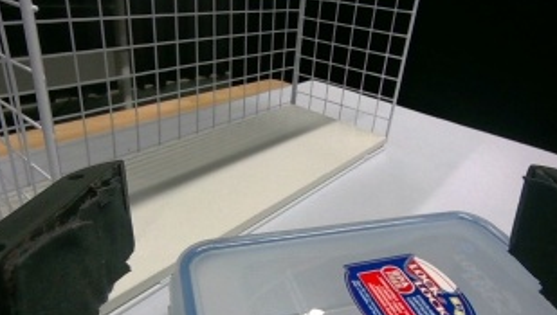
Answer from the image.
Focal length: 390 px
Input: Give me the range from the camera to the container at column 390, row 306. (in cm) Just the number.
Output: 17.0
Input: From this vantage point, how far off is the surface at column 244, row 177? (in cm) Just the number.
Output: 37.9
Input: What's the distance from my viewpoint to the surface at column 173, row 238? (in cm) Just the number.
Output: 28.6
